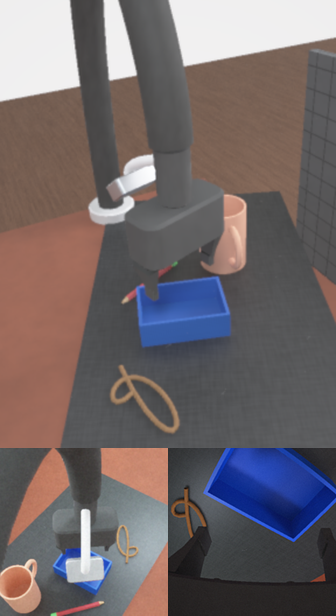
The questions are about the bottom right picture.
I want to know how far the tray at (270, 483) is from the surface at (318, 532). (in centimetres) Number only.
10.7
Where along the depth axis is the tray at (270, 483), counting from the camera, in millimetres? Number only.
184
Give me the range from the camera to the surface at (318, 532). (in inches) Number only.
9.0
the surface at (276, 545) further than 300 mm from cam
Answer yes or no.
No.
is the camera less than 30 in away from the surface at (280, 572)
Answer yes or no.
Yes.
